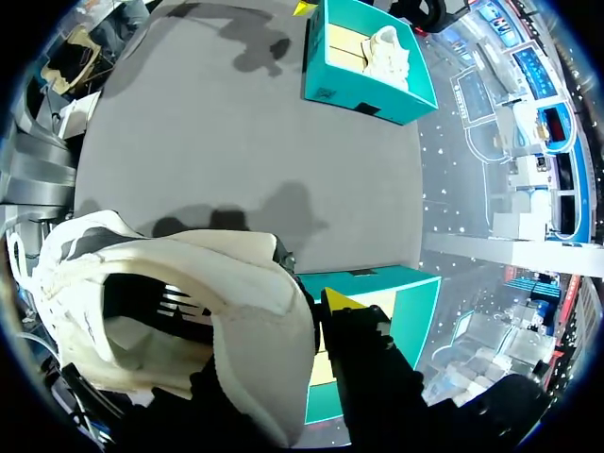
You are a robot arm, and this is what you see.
What is the depth value of the spot at (192, 136)? [cm] Roughly is fine.
35 centimeters.
Work out whether the spot at (224, 159) or the spot at (393, 176) is the more distant one.
The spot at (393, 176).
Compute the depth of the spot at (411, 123) in camera coordinates. [cm] Roughly is fine.
50 centimeters.
How far is the spot at (247, 170) from where the picture was taken? [cm] Roughly is fine.
38 centimeters.
From the camera's viewpoint, is the spot at (210, 120) closer in than the spot at (331, 51)? Return a boolean.
True
Compute the norm of the vector from the spot at (192, 136) to the spot at (224, 159). [cm] Roughly is fine.
9 centimeters.
